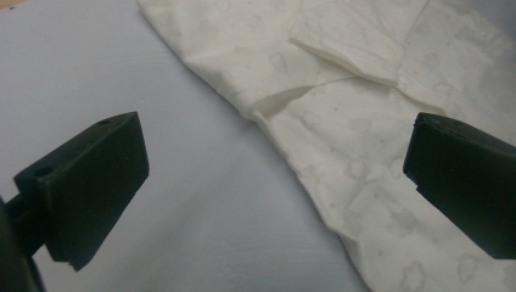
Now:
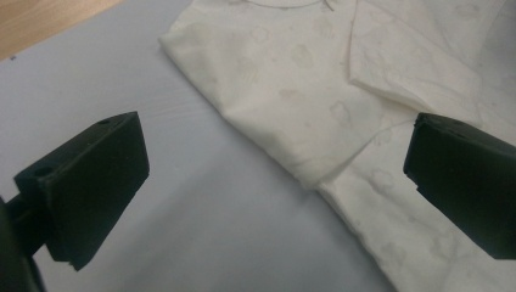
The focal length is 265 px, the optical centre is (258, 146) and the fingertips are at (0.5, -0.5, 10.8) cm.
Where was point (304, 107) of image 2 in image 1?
[249, 56]
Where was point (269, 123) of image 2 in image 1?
[218, 65]
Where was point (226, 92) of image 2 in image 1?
[187, 43]
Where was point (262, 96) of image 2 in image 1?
[217, 50]
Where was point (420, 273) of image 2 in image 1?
[334, 188]
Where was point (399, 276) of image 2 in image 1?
[315, 188]
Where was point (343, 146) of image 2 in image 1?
[275, 83]
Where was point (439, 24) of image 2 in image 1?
[377, 9]
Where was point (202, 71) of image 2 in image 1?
[170, 27]
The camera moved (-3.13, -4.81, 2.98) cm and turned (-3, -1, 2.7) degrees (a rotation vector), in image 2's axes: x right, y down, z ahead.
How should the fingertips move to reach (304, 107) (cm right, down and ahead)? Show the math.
Same point in image 1: (249, 56)
Lens distortion: small
Corrected for the turn = (249, 56) rotated by (3, 1, -2.7) degrees = (249, 41)
Parallax in y = 41 - 107 = -66 px
Pixels from centre = 41 - 146 = -105 px
Depth = (focal length · move down - pixels from centre · move ahead) / parallax = (265 · (-4.81) - (-105) · 2.98) / (-66) = (-1274.65 - (-312.9)) / (-66) = -961.75 / (-66) = 14.6 cm
Right of the camera = (x - centre x) · depth / focal length = (304 - 258) · 14.6 / 265 = 2.5 cm
Down from the camera = (y - centre y) · depth / focal length = (107 - 146) · 14.6 / 265 = -2.1 cm
Offset = (right, down, depth) - fingertips = (2.5, -2.1, 14.6) - (0.5, -0.5, 10.8) = (2.0, -1.6, 3.8) cm
Between the fingers? no
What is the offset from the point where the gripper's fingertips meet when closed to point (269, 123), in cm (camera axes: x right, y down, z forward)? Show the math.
Same point in image 1: (218, 65)
Lens distortion: small
Corrected for the turn = (218, 65) rotated by (3, 1, -2.7) degrees = (218, 52)
Parallax in y = 52 - 123 = -71 px
Pixels from centre = 52 - 146 = -94 px
Depth = (focal length · move down - pixels from centre · move ahead) / parallax = (265 · (-4.81) - (-94) · 2.98) / (-71) = (-1274.65 - (-280.12)) / (-71) = -994.53 / (-71) = 14.0 cm
Right of the camera = (x - centre x) · depth / focal length = (269 - 258) · 14.0 / 265 = 0.6 cm
Down from the camera = (y - centre y) · depth / focal length = (123 - 146) · 14.0 / 265 = -1.2 cm
Offset = (right, down, depth) - fingertips = (0.6, -1.2, 14.0) - (0.5, -0.5, 10.8) = (0.1, -0.7, 3.2) cm
Between the fingers? no
